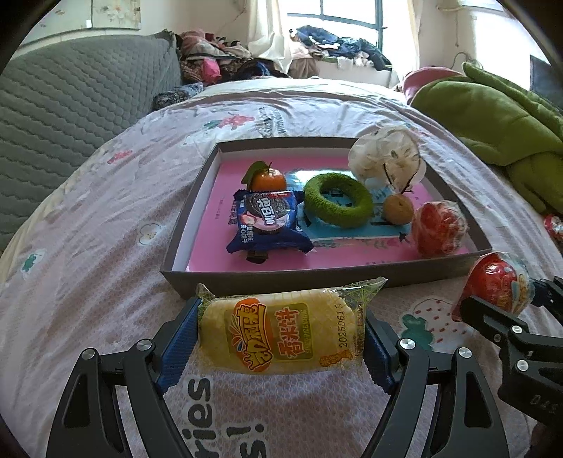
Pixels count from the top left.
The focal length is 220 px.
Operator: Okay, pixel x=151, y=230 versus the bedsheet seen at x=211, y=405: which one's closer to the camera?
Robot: bedsheet seen at x=211, y=405
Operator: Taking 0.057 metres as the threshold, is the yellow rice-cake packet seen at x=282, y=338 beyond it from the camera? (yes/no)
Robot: Yes
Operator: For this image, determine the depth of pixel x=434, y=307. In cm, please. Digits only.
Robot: 13.4
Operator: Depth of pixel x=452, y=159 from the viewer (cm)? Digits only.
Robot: 32.0
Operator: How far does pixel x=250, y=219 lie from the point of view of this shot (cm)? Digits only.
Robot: 17.5
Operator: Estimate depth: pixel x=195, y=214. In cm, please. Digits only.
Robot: 20.7
